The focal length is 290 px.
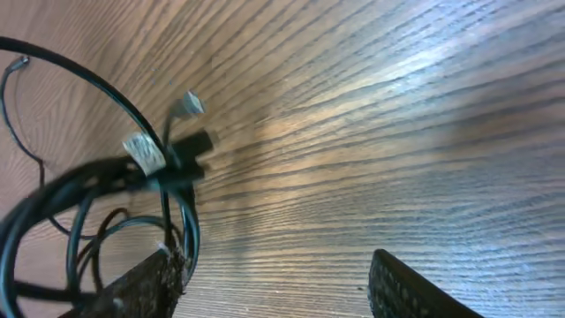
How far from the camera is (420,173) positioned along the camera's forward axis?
13.8cm

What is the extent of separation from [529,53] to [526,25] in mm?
10

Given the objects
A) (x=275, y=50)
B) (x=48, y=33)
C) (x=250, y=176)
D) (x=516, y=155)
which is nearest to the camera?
(x=516, y=155)

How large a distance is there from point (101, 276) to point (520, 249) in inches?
17.59

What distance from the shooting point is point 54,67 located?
0.32m

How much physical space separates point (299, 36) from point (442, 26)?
0.224 ft

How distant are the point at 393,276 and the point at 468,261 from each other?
8.6 centimetres

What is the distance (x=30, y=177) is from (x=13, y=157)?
0.196ft

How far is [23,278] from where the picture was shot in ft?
2.06

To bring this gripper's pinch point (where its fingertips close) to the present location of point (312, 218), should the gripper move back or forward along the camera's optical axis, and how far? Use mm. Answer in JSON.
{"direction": "forward", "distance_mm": 83}

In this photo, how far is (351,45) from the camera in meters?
0.14

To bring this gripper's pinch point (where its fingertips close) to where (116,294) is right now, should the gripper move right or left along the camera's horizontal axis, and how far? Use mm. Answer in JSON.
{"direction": "left", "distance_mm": 36}

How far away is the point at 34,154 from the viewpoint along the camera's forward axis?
1.348 ft

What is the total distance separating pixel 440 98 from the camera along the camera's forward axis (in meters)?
0.13

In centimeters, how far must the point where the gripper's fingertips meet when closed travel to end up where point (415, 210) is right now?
8.4

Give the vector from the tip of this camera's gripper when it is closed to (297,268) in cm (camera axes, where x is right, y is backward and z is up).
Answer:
(1.2, -9.8, -4.0)

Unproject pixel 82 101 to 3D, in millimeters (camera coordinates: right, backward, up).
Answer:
(-208, -300, 59)

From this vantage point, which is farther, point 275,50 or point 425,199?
point 275,50

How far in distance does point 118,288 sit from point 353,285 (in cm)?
14.3

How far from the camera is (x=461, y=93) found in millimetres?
121

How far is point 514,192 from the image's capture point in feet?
0.39

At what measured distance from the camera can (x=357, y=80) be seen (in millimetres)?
143

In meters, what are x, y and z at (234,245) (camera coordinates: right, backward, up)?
(-0.035, -0.222, -0.068)

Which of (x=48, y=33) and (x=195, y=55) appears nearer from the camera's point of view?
(x=195, y=55)

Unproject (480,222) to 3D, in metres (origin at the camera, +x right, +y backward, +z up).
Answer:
(0.091, -0.129, -0.029)

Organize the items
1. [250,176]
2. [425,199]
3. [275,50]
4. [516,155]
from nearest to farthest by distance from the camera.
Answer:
[516,155] → [425,199] → [275,50] → [250,176]
